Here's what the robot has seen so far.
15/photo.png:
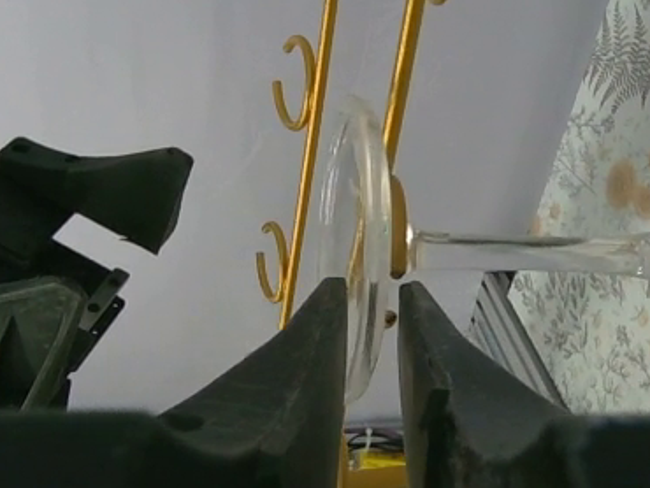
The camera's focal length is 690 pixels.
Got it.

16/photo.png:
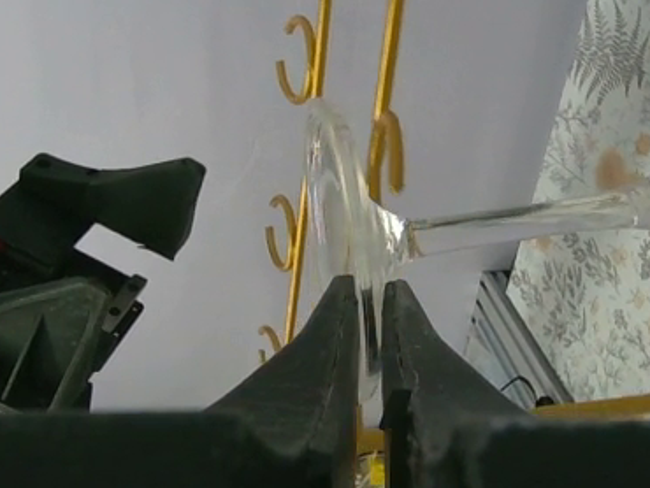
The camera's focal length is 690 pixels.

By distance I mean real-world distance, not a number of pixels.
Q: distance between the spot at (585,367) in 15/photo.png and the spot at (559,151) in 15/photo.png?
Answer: It's about 8.8 inches.
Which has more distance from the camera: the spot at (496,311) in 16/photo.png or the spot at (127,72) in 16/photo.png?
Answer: the spot at (496,311) in 16/photo.png
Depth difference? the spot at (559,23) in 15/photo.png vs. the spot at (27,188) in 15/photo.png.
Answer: Close to 12.2 inches.
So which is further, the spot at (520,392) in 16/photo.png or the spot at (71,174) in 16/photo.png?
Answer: It would be the spot at (520,392) in 16/photo.png.
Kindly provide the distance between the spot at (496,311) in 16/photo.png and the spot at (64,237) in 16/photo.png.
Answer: Approximately 23.6 inches.
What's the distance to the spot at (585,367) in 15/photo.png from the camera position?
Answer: Somewhere near 25.7 inches.
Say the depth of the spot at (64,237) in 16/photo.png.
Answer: Somewhere near 15.2 inches.
